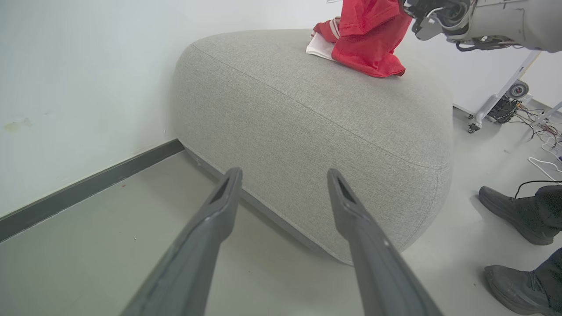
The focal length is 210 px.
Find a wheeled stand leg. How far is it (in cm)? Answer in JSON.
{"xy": [484, 110], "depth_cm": 135.0}
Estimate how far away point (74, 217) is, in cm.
42.9
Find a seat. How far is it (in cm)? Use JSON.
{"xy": [316, 105], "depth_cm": 33.4}
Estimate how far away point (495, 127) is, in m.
1.592
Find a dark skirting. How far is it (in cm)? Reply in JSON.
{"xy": [88, 188], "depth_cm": 45.9}
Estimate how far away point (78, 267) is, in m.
0.369
